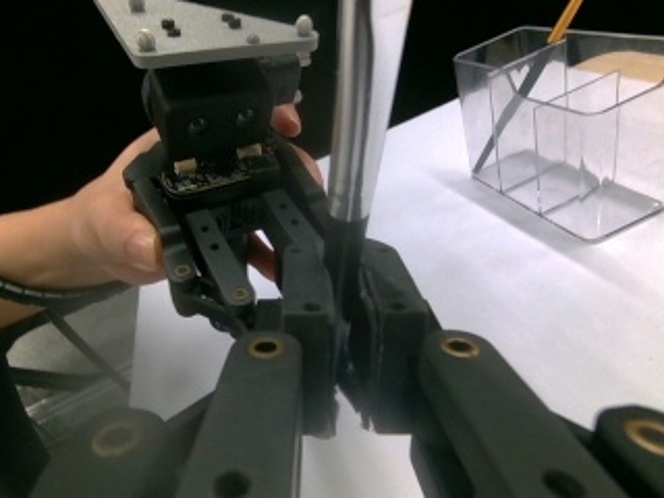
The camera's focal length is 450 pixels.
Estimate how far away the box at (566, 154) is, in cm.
28.6
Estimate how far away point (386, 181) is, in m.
0.417
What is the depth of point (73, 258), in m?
0.231
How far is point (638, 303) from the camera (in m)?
0.230
